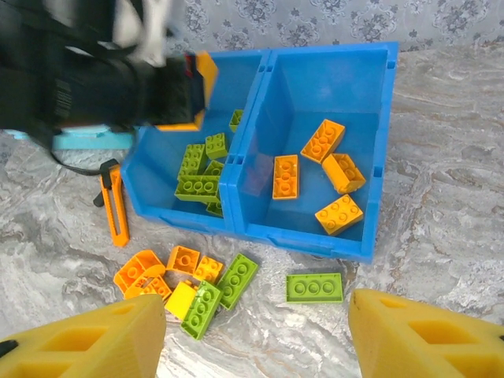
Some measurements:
(1) Someone named the side of the loose legos that the single green brick at pixel [316, 287] is on and got it wrong. Which side did they name, left or right?
Solution: left
(2) Taking x as the pixel column, increasing rightward, which object would argmax over x return: the single green brick at pixel [316, 287] or the loose legos?
Solution: the single green brick
